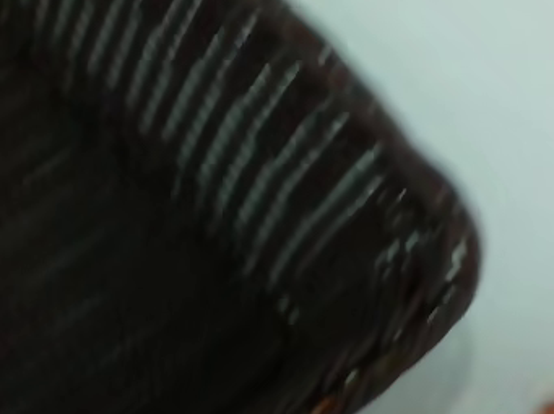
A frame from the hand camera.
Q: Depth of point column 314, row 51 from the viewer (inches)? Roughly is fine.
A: 13in
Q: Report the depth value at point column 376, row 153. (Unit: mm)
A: 334mm
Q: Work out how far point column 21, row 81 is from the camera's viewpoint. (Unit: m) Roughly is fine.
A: 0.41m
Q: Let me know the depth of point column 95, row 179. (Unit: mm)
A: 393mm
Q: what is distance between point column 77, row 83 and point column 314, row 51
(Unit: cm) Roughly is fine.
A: 12cm
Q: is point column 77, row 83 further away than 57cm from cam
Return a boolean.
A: false
